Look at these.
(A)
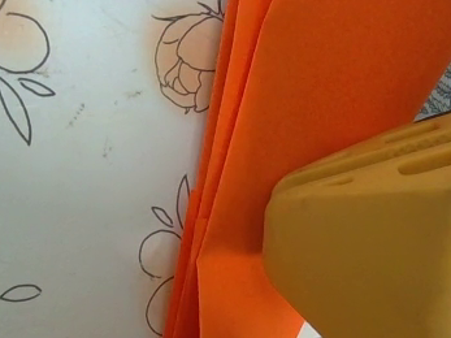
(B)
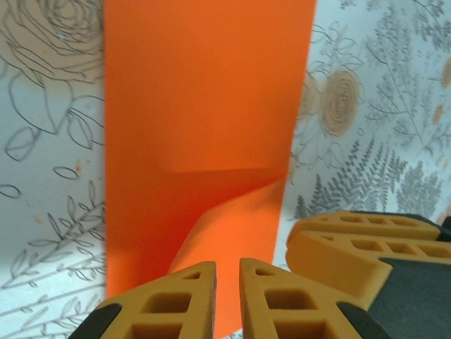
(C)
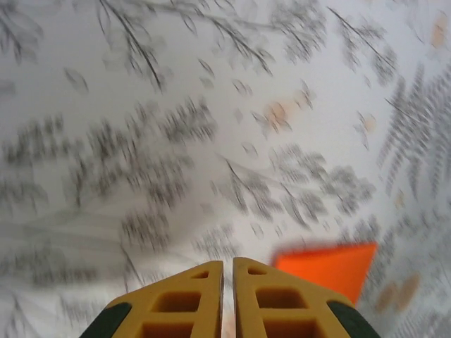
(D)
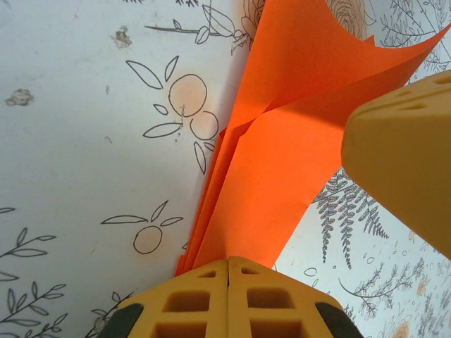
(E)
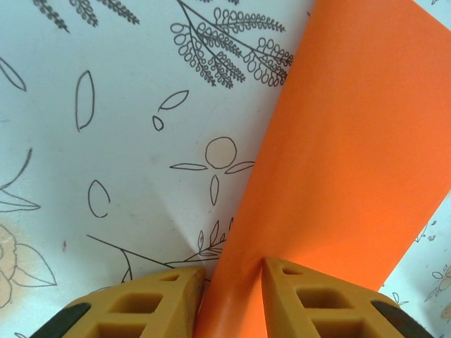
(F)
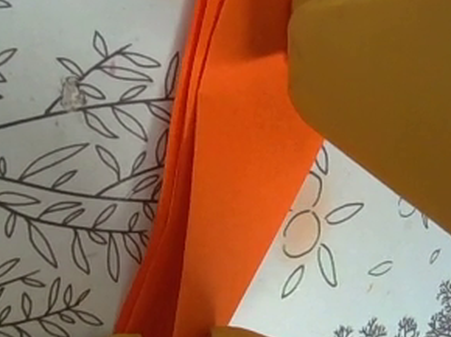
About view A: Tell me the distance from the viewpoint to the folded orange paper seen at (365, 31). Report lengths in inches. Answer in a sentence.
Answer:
The picture puts the folded orange paper seen at (365, 31) at a depth of 4.0 inches.
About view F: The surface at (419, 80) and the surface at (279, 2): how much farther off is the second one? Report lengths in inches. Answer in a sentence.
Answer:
From the viewpoint, the surface at (279, 2) is farther than the surface at (419, 80) by approximately 1.0 inches.
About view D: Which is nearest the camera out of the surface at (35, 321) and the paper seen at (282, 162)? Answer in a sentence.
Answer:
The nearer to the camera, of the surface at (35, 321) and the paper seen at (282, 162), is the surface at (35, 321).
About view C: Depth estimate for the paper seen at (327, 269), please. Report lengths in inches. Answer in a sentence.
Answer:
The paper seen at (327, 269) has a depth from the camera of 6.3 inches.
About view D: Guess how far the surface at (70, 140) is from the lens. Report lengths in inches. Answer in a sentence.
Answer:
The camera sees the surface at (70, 140) at a depth of 2.5 inches.
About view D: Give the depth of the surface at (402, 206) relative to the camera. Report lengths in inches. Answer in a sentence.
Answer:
Relative to the camera, the surface at (402, 206) sits at a depth of 2.4 inches.
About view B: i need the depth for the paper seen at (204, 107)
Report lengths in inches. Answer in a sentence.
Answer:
The paper seen at (204, 107) lies at roughly 4.4 inches from the camera.
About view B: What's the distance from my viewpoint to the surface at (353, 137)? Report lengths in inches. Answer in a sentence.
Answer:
Seen from the camera, the surface at (353, 137) lies at a depth of 7.4 inches.
